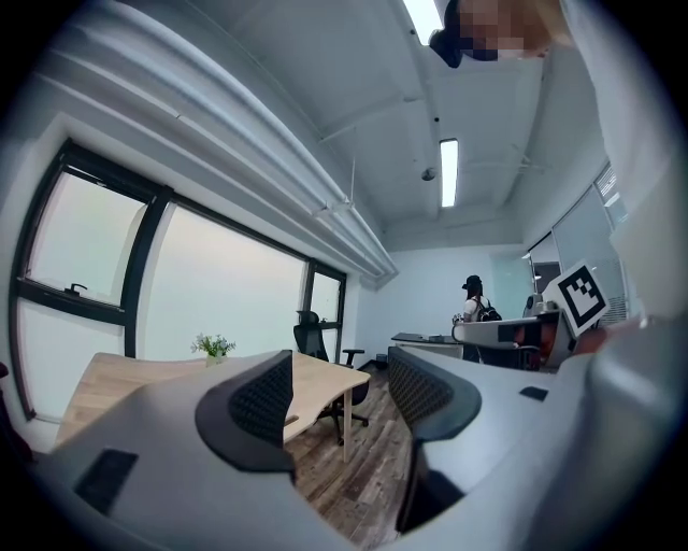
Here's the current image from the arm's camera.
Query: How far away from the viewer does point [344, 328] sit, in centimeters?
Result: 264.3
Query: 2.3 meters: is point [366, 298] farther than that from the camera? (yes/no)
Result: Yes
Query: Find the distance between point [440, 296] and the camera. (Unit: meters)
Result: 2.884
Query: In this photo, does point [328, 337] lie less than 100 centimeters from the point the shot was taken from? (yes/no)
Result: No
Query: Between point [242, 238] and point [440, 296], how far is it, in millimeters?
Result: 3310
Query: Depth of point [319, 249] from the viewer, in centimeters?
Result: 181.9
